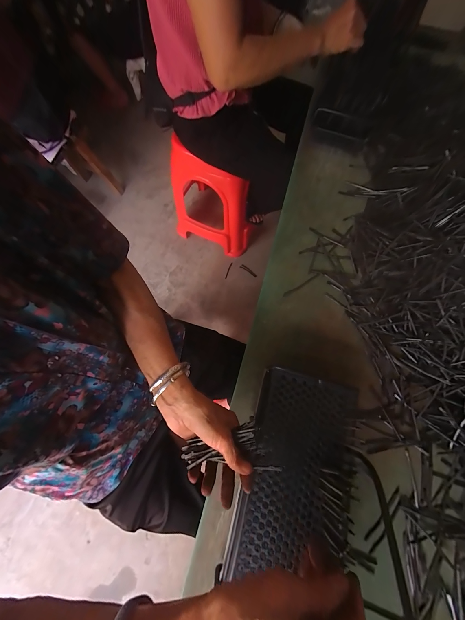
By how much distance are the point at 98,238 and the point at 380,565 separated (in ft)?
2.096

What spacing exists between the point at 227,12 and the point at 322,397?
0.727m

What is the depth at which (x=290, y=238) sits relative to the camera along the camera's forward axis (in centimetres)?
53.5

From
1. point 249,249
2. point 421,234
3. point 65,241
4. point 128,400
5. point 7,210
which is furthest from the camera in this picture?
point 249,249

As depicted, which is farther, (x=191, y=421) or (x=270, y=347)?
(x=270, y=347)

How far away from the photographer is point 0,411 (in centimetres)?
19.7

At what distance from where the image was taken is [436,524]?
37.2 cm

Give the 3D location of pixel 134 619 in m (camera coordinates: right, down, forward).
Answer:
(-0.091, 0.285, 0.209)

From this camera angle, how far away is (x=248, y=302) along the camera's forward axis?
3.666 feet

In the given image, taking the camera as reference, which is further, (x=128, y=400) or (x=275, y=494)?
(x=128, y=400)

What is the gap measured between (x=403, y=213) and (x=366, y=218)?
7.0 cm

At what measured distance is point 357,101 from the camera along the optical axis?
572mm

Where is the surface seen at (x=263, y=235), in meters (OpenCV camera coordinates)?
(0.162, -0.393, 1.199)

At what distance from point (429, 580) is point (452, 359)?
13.69 inches

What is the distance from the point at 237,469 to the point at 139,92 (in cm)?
211.7

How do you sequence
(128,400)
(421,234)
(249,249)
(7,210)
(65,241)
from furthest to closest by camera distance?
(249,249), (421,234), (128,400), (65,241), (7,210)

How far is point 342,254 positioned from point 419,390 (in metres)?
0.311

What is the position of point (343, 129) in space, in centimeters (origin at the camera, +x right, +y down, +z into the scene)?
(26.2, -42.7, 53.7)

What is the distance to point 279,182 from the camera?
2.153 feet

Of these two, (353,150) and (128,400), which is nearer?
(128,400)

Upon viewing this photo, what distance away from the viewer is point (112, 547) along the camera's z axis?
82.0cm

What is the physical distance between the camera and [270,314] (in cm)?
47.2

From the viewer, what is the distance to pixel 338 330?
18.35 inches
